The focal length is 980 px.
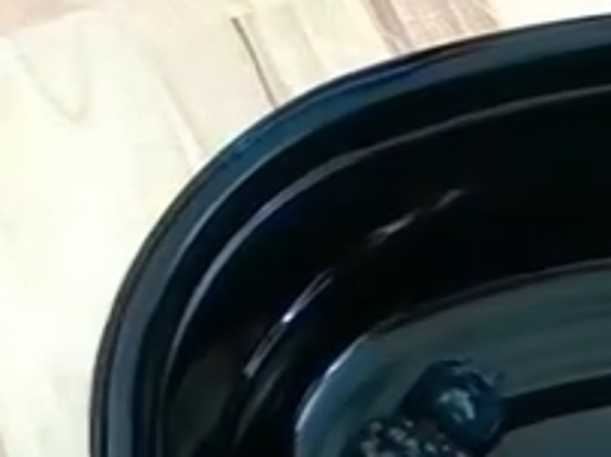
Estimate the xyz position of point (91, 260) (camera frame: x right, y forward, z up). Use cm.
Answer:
(-3.9, 18.2, -0.6)

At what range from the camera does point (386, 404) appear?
0.500 ft

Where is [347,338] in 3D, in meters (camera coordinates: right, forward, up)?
(0.007, 0.154, -0.018)

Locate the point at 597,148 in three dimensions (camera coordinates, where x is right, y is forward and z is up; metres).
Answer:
(0.044, 0.147, 0.012)

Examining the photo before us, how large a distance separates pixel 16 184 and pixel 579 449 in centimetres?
11.5

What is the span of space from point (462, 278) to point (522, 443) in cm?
2.8

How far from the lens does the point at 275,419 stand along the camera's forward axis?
0.15 meters

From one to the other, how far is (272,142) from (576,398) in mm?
65

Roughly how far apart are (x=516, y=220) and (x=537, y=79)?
24 mm

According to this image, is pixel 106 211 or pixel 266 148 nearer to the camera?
pixel 266 148

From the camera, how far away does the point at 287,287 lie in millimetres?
144

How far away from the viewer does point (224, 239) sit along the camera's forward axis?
131 mm

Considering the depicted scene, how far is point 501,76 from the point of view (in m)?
0.14

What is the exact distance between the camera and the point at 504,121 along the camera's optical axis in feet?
0.46

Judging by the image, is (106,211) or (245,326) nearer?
(245,326)

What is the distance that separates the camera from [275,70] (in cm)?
20.0

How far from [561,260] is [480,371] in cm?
2.3

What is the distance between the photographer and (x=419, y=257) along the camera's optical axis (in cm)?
15.2

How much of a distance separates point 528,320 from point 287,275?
0.04m

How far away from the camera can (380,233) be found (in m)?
0.15
